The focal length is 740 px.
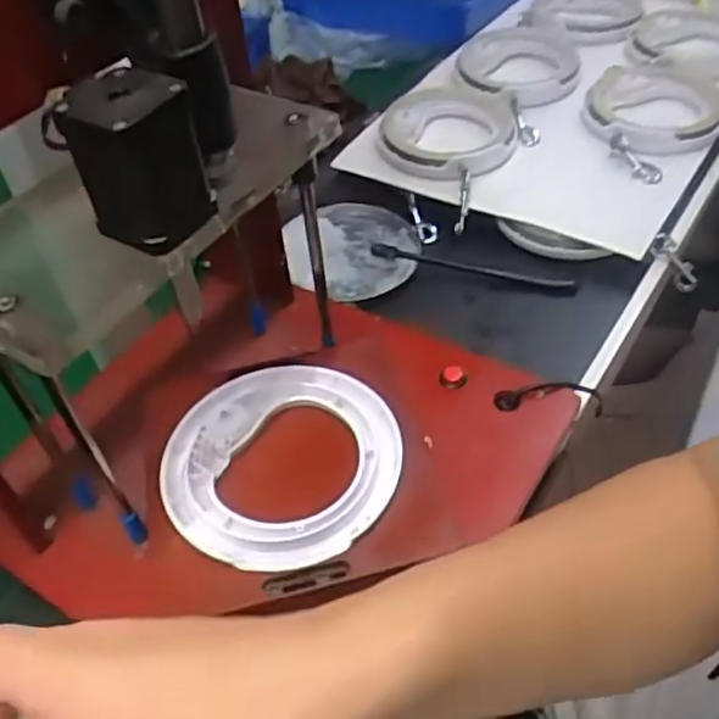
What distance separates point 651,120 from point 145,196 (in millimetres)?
585

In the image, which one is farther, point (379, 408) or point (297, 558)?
point (379, 408)

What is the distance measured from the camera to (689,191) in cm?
66.0

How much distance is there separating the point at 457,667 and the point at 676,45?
76.6 cm

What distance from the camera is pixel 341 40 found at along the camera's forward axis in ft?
3.061

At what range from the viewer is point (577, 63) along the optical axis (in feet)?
2.647

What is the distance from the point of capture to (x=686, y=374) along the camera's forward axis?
1.131 m

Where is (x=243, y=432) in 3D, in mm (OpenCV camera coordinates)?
(-68, 42, 434)

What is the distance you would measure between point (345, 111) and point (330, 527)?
55.7 centimetres

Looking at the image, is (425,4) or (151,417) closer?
(151,417)

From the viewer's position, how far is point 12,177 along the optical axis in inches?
17.41

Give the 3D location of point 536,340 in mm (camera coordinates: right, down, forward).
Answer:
(137, -15, 571)

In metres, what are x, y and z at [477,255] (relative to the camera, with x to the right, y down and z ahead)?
(0.102, -0.090, 0.643)

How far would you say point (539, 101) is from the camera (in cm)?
76.9

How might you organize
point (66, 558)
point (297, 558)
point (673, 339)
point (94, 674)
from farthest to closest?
point (673, 339) > point (66, 558) > point (297, 558) > point (94, 674)

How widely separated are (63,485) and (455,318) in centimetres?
31.7

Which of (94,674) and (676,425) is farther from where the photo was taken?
(676,425)

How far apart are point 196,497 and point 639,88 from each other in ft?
2.030

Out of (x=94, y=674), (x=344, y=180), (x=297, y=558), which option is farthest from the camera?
(x=344, y=180)

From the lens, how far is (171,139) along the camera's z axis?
29.2 centimetres

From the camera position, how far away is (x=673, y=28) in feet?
2.707

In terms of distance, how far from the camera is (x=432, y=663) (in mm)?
254

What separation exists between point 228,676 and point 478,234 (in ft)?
1.609
